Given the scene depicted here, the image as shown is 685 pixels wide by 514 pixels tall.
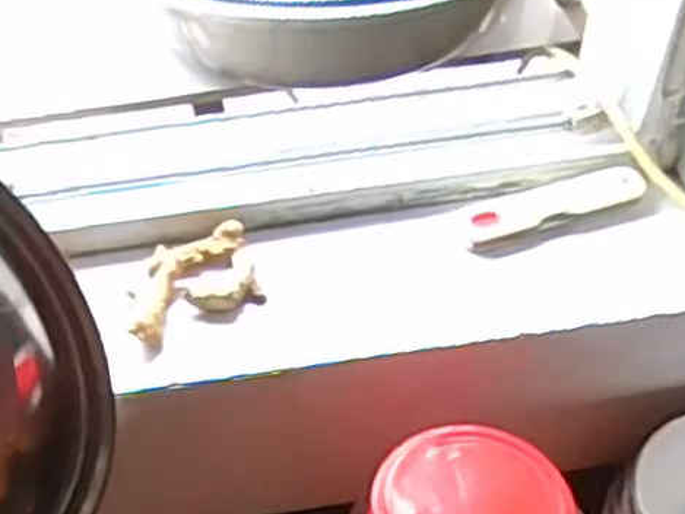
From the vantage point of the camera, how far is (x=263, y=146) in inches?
23.50

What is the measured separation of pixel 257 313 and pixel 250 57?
0.25m

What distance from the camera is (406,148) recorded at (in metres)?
0.58

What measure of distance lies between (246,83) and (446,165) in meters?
0.19

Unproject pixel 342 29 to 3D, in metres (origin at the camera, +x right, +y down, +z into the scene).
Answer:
(-0.003, -0.156, 0.707)

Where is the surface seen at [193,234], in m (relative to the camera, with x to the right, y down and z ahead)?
(-0.081, -0.012, 0.530)

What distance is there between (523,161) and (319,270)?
0.440ft

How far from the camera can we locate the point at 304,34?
702 mm

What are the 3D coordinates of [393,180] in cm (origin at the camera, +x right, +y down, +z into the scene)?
(2.7, -4.2, 56.7)

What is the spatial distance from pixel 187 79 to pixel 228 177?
6.62 inches

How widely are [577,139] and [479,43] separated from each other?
192mm

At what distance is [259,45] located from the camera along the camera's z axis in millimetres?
698

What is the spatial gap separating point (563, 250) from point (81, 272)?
0.25 metres

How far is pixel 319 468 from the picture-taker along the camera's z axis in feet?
2.07

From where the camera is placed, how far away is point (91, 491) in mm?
493

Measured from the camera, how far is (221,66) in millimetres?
698

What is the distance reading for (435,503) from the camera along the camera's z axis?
1.524 ft

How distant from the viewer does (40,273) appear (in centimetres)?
43.0
